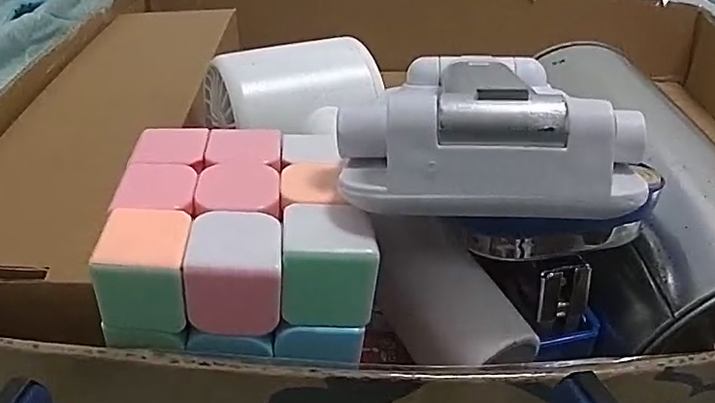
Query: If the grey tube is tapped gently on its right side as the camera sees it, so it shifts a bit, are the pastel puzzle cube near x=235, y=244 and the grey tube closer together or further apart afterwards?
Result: closer together
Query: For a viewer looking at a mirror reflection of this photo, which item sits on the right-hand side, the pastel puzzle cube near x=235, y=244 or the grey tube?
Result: the pastel puzzle cube
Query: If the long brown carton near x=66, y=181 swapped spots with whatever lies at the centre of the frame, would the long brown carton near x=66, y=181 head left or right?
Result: right
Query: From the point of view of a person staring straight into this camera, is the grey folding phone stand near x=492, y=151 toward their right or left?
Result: left
